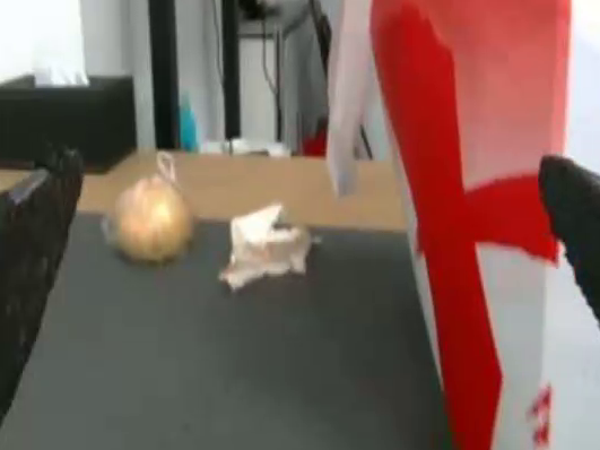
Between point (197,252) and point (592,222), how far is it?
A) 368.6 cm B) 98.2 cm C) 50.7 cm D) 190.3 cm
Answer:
C
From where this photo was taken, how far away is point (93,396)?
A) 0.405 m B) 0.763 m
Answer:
A
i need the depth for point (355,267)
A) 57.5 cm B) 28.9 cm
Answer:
A
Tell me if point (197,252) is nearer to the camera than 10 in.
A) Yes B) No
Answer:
B
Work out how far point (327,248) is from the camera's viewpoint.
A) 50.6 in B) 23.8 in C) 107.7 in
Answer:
B
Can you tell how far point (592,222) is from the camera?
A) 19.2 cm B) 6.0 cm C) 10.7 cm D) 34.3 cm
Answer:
C
